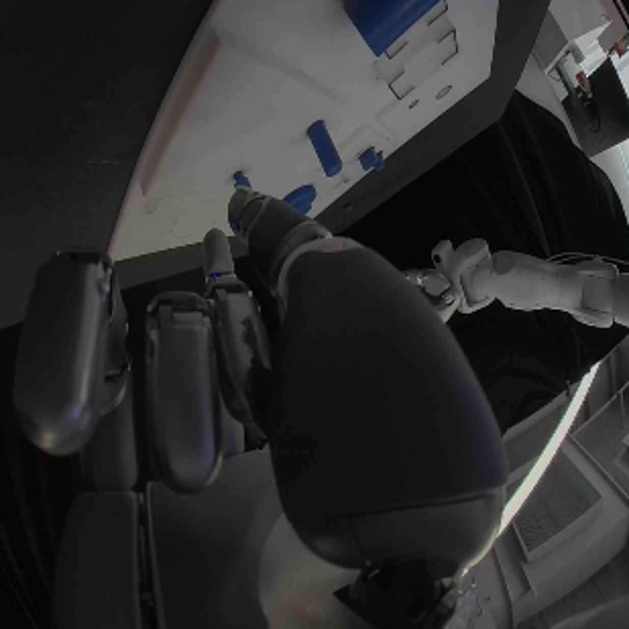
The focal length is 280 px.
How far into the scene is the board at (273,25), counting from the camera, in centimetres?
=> 10.8
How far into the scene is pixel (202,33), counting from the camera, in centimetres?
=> 9.4
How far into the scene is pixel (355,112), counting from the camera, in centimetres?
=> 23.2
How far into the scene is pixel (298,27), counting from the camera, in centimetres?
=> 11.7
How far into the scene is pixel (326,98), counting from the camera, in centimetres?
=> 18.1
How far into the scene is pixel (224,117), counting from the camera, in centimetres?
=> 13.8
